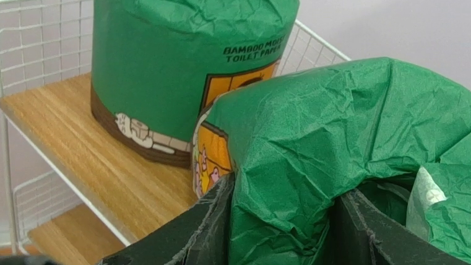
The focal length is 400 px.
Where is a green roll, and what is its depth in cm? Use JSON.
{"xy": [195, 2], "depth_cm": 19.9}
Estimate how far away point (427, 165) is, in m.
0.134
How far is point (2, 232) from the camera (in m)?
0.596
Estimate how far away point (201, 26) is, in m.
0.196
